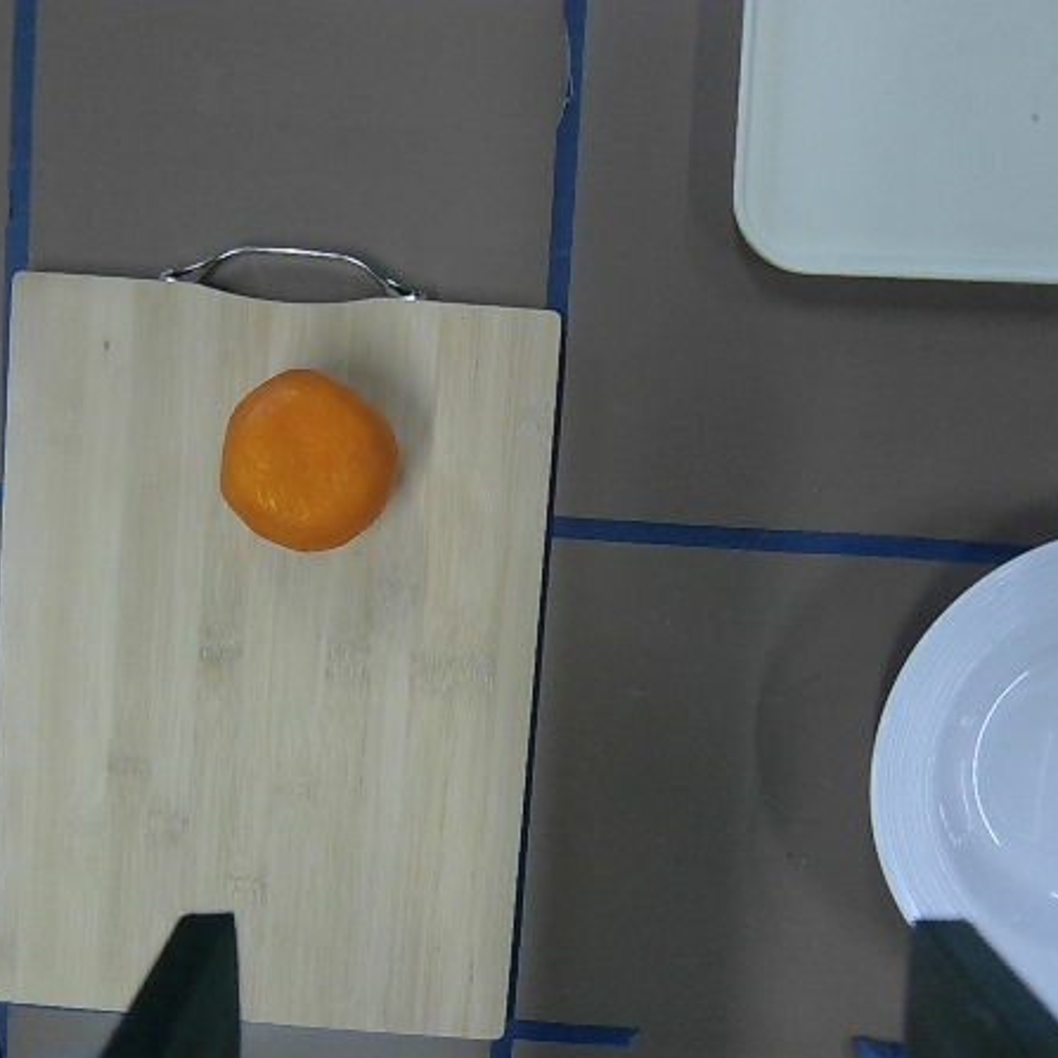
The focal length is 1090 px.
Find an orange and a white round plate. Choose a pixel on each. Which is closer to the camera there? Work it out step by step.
Orange: at (311, 450), depth ≈ 42.8 cm
White round plate: at (1047, 734), depth ≈ 50.0 cm
Compare the depths: 42.8 < 50.0
Closer: orange
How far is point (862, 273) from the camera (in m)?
0.484
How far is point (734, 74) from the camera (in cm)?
48.1
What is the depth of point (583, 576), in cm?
50.1
